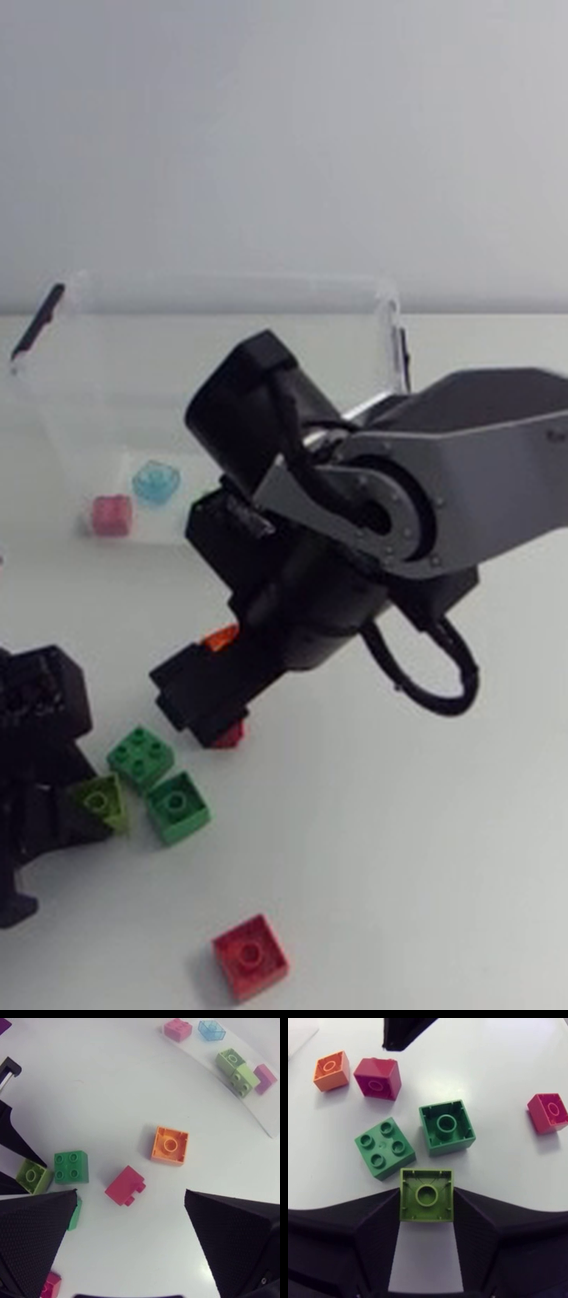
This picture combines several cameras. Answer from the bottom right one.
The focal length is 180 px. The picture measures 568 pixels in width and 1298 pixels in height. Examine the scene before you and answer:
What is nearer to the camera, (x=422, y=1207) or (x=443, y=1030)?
(x=422, y=1207)

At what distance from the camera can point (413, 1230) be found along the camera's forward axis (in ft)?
0.386

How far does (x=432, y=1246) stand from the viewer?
0.377 feet

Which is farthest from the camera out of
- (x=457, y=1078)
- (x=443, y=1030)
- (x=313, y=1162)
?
(x=443, y=1030)

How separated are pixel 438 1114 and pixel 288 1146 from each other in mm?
145

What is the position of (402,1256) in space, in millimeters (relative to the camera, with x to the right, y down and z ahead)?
(-18, 71, 112)

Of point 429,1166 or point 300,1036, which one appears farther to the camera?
point 300,1036

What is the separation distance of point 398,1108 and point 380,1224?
10.6 centimetres

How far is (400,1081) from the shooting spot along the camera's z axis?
140 mm

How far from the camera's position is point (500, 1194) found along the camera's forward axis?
125 mm

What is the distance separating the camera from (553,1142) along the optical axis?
13.7 cm

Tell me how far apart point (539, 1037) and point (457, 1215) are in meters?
0.278

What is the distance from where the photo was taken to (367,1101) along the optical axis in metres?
0.145

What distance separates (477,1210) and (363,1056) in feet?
0.609

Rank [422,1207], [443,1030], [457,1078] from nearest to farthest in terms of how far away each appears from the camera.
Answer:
[422,1207] → [457,1078] → [443,1030]

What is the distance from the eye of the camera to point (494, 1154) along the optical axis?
0.133 m

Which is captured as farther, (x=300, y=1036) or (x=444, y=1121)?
(x=300, y=1036)

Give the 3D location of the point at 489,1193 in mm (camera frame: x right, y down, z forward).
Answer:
(46, 27, 125)

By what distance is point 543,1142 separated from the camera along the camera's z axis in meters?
0.136

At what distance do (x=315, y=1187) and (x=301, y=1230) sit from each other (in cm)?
10.6

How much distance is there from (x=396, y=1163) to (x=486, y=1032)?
19.8 cm

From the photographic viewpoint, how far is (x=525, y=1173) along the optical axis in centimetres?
12.9

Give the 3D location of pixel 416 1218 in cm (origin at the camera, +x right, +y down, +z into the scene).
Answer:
(-0.7, 3.7, 10.3)
